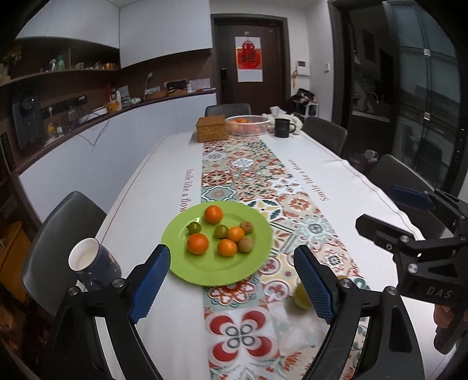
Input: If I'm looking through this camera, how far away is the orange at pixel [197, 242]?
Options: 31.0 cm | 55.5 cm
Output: 31.0 cm
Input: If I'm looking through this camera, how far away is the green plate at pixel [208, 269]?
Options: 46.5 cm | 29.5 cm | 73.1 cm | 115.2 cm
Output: 29.5 cm
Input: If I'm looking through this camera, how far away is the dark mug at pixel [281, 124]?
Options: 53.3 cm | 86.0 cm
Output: 86.0 cm
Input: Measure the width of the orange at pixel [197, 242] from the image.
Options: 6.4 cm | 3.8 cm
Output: 3.8 cm
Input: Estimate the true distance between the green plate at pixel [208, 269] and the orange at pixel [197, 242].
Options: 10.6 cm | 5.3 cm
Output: 5.3 cm
